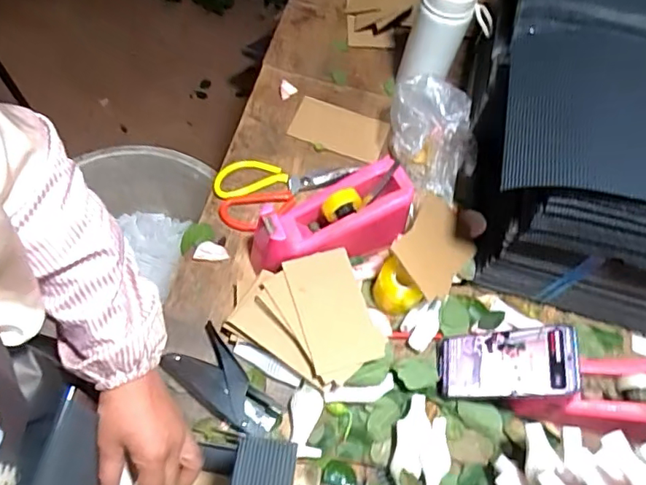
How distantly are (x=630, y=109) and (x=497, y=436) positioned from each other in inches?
17.76

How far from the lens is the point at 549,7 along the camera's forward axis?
1.936ft

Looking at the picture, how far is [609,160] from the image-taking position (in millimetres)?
789

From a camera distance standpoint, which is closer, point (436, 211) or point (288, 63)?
point (436, 211)

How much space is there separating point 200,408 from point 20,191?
0.32 metres

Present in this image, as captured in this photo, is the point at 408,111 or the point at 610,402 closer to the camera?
the point at 610,402

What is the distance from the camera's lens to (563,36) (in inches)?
24.65

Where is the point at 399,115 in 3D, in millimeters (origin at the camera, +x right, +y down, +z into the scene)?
(101, -168, 719)

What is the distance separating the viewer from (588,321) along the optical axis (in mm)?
695

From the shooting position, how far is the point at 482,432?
613mm

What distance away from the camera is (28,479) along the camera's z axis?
44.4cm

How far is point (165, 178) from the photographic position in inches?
52.65

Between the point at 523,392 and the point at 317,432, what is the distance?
0.23 metres

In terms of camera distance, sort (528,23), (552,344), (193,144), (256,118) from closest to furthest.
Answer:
1. (552,344)
2. (528,23)
3. (256,118)
4. (193,144)

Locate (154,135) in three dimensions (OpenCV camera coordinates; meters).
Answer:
(-0.592, -0.375, 1.859)

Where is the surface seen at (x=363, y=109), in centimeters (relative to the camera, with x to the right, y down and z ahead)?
(6.1, -20.2, 82.3)

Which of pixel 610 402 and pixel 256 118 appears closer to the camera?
pixel 610 402

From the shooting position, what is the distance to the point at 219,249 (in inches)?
27.29

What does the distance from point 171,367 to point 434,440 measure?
0.30 metres

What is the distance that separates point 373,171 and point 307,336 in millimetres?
213

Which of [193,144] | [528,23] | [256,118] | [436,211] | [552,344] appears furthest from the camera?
[193,144]

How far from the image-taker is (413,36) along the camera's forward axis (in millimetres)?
786

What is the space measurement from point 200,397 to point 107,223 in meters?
0.24
